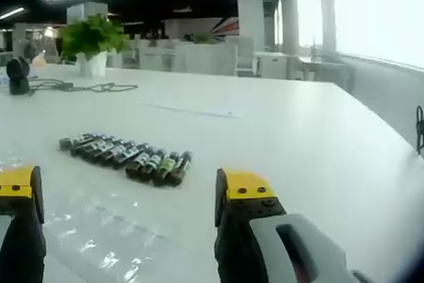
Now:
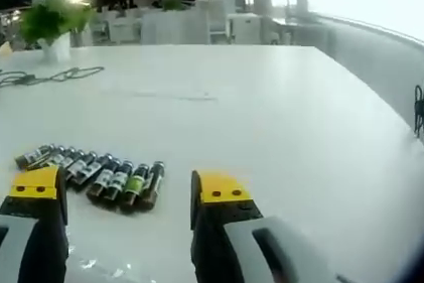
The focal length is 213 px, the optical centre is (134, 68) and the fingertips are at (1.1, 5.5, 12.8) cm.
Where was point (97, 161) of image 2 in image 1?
[135, 147]
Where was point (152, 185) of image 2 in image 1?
[181, 166]
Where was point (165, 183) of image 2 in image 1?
[191, 169]
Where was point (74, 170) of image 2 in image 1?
[115, 152]
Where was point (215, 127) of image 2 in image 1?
[236, 136]
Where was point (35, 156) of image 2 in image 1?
[79, 140]
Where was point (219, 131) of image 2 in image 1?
[239, 139]
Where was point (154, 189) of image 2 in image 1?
[183, 169]
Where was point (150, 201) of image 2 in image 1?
[179, 177]
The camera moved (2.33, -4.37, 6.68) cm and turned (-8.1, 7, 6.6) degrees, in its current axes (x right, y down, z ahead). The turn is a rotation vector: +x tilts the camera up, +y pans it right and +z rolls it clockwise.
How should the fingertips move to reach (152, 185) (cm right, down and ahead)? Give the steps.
Match in image 1: (181, 166)
Lens distortion: too large to triangulate
Depth ≈ 20.7 cm
Right of the camera ≈ 1.9 cm
Down from the camera ≈ 12.8 cm
From the fingertips = (right, down, depth) - fingertips = (1.9, 12.8, 20.7) - (1.1, 5.5, 12.8) = (0.8, 7.3, 7.9) cm
Between the fingers? no
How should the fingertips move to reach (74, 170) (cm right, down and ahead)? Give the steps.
Match in image 1: (115, 152)
Lens distortion: too large to triangulate
Depth ≈ 23.9 cm
Right of the camera ≈ -7.7 cm
Down from the camera ≈ 12.9 cm
From the fingertips = (right, down, depth) - fingertips = (-7.7, 12.9, 23.9) - (1.1, 5.5, 12.8) = (-8.8, 7.4, 11.1) cm
Between the fingers? no
